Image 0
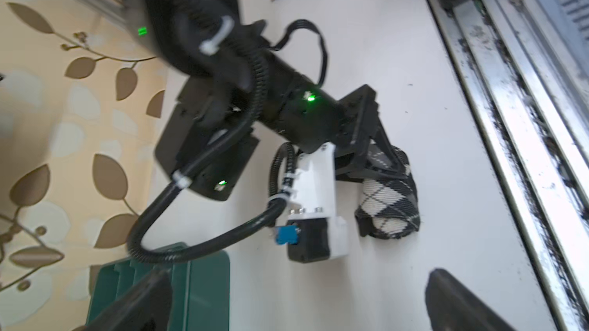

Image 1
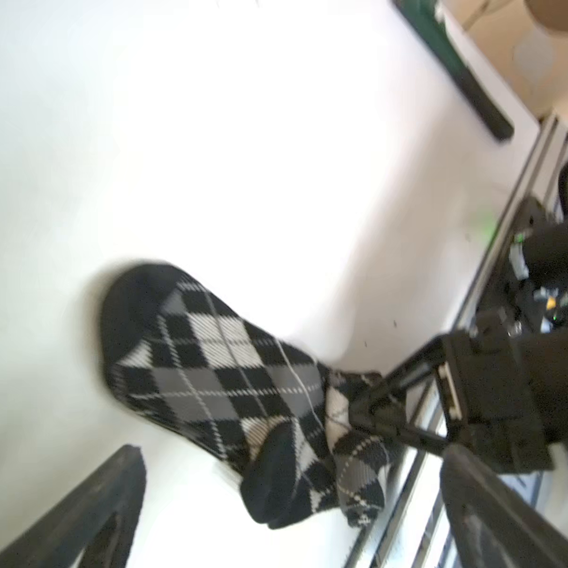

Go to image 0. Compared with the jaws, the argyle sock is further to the right in the image.
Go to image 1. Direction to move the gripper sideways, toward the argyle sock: left.
